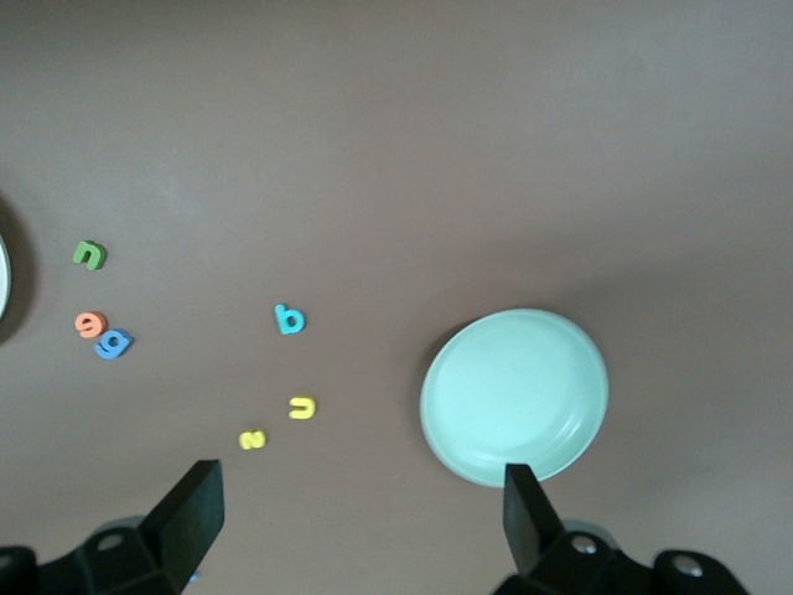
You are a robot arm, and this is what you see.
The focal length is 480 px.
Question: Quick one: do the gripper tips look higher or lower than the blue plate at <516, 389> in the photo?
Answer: lower

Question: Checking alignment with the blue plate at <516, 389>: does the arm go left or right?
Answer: right

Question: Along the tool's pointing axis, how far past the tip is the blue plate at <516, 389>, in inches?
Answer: ~13.9in

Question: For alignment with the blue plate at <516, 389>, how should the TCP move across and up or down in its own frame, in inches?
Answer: right 5.6in, down 3.2in

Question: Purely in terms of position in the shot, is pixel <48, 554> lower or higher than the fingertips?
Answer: lower

